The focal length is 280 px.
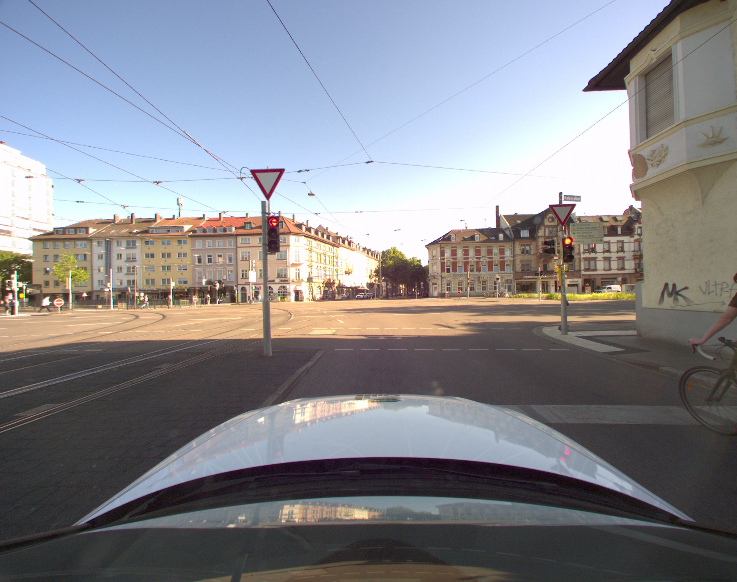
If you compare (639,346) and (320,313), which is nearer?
(639,346)

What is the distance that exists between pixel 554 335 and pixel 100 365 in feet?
38.7

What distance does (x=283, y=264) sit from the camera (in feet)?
191

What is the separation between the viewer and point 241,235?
5819 centimetres

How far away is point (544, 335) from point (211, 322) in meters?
14.6

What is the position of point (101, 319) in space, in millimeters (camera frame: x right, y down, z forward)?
(-18307, 2003, 18577)

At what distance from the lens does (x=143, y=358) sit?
6.18m

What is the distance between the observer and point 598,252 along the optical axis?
56.9 metres

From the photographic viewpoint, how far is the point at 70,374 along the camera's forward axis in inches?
201

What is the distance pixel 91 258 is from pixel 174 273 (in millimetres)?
17904

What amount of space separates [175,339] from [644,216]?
46.2ft

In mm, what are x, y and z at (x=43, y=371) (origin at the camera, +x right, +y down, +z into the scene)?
(-6287, 1547, 5242)

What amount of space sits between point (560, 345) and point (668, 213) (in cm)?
413

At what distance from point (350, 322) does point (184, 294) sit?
66.4 meters

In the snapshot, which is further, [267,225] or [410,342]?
[410,342]

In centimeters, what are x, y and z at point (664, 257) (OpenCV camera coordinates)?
(738, -80, 701)

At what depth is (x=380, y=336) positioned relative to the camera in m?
8.83

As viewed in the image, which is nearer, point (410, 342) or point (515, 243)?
point (410, 342)

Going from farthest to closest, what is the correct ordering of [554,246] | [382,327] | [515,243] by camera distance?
1. [515,243]
2. [382,327]
3. [554,246]

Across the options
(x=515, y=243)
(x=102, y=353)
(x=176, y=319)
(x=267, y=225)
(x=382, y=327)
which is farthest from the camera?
(x=515, y=243)

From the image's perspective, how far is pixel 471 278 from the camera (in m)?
57.4

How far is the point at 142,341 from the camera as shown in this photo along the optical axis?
28.2ft

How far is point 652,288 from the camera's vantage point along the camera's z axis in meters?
7.32
